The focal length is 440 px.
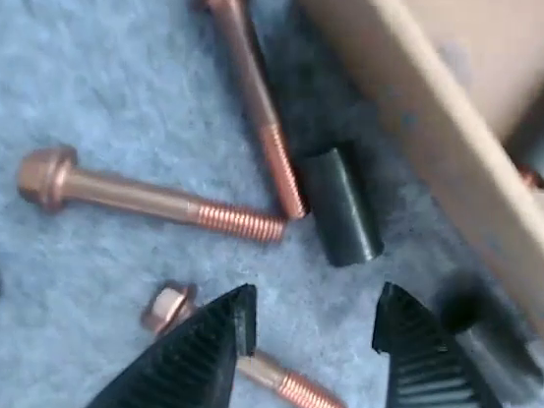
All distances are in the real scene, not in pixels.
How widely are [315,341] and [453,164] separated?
0.07 metres

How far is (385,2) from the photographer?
84mm

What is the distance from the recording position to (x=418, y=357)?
0.09 metres

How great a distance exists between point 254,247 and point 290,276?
0.01 metres

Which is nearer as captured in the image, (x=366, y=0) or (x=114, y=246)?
(x=366, y=0)

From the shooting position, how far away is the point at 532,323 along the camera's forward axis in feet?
0.48

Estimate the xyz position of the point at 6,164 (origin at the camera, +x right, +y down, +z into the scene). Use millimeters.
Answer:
(-79, -12, 137)

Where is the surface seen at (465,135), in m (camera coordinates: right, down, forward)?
(0.039, -0.014, 0.088)

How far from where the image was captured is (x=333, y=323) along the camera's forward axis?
147 millimetres

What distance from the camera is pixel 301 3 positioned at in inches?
5.19

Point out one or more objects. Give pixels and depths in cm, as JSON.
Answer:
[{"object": "cardboard box", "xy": [430, 121], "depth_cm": 10.0}, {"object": "loose sleeve", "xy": [339, 207], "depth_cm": 12.7}]

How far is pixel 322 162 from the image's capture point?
0.13m

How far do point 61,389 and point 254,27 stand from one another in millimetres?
129

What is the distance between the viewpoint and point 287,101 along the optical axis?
5.39 inches

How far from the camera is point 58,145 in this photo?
13.7cm

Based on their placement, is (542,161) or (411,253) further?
(411,253)
